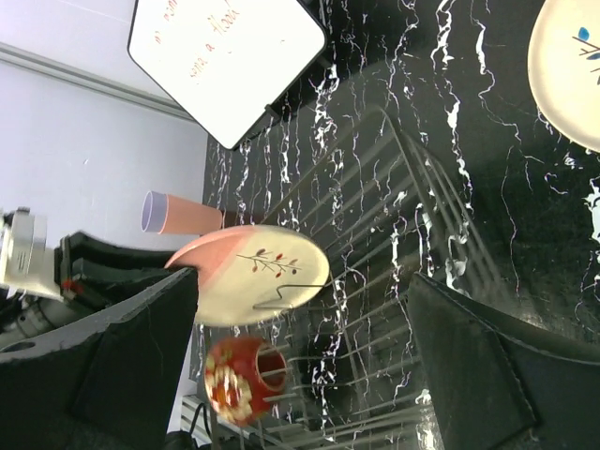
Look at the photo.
Is it at most 5.5 inches in a straight line from the gripper's fingertips to the bowl located at [239, 380]?
=> No
Considering only the image, should the held plate located at [258, 272] be slid left or right to align with the gripper?
=> Right
